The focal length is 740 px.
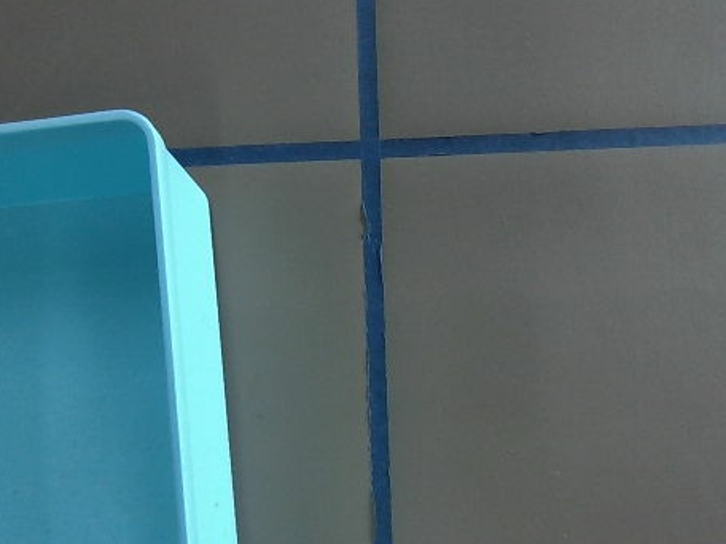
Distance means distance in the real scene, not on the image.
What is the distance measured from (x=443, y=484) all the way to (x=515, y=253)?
0.413 ft

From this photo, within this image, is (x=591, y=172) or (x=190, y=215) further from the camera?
(x=591, y=172)

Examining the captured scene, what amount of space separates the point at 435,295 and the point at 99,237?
0.18 meters

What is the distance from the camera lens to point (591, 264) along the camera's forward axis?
1.246 ft

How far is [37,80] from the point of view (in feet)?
1.35

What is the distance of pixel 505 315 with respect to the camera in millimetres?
381

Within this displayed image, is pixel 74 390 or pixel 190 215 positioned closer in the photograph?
pixel 190 215

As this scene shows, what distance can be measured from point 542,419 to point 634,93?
178 mm

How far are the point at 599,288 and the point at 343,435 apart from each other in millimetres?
154

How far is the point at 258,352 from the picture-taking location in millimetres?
390

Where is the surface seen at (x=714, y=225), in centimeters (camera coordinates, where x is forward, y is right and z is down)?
(37.6, 18.3, -2.5)

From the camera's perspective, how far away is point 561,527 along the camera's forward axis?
0.37 m

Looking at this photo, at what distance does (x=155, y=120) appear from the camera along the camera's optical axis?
40.5 centimetres

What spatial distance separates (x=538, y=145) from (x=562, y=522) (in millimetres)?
197

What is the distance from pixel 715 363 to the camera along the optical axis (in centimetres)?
37.1

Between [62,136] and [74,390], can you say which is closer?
[62,136]

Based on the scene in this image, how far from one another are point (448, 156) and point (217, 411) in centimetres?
17.7

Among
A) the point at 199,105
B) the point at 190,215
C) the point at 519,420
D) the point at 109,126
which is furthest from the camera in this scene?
the point at 199,105

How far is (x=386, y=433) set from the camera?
15.02 inches

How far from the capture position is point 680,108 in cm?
38.2

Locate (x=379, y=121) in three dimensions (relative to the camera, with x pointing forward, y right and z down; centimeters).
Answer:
(39.5, 0.9, -8.0)

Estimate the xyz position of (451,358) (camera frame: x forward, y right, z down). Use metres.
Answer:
(0.382, 0.046, 0.045)

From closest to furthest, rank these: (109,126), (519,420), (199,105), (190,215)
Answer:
(109,126) → (190,215) → (519,420) → (199,105)
